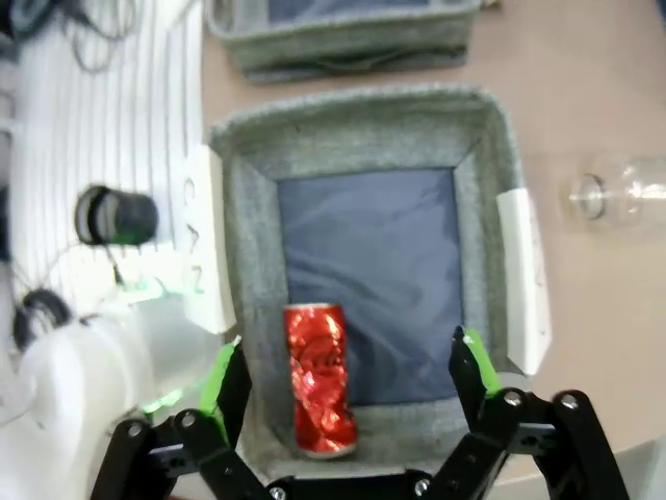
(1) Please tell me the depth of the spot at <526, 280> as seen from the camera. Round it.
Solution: about 24 centimetres
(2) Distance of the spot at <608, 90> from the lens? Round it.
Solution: about 32 centimetres
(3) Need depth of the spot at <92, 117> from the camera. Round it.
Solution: about 44 centimetres
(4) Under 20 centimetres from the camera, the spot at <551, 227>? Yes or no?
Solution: no
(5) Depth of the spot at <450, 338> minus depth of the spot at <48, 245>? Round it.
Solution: about -10 centimetres
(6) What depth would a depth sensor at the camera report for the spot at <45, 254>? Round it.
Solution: about 44 centimetres
